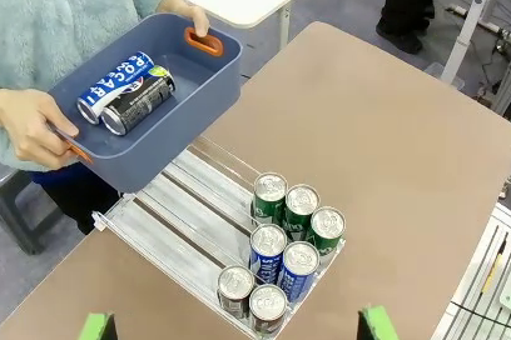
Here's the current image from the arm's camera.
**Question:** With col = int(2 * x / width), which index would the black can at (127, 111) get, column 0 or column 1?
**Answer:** column 0

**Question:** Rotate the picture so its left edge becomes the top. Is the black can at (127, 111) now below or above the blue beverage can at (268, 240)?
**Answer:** above

